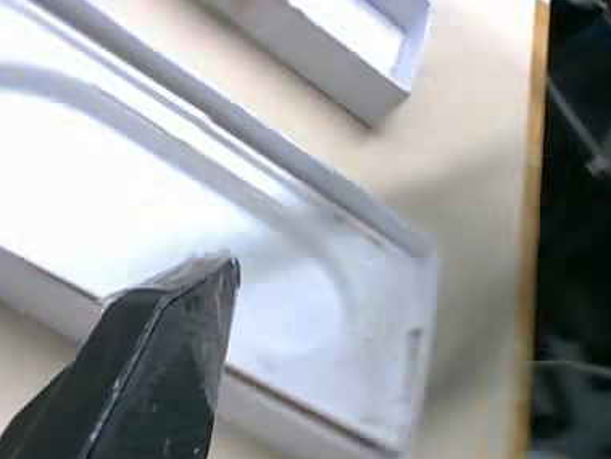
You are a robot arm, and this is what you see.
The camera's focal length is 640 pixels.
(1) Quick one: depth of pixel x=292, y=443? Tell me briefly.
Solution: The range from the camera to pixel x=292, y=443 is 16.1 cm.
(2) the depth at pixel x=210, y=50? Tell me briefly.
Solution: From the viewpoint of this photo, pixel x=210, y=50 is 24.5 cm away.
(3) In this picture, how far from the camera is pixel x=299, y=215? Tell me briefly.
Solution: Pixel x=299, y=215 is at a depth of 21.7 cm.
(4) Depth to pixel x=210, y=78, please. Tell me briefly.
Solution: The depth of pixel x=210, y=78 is 23.7 cm.
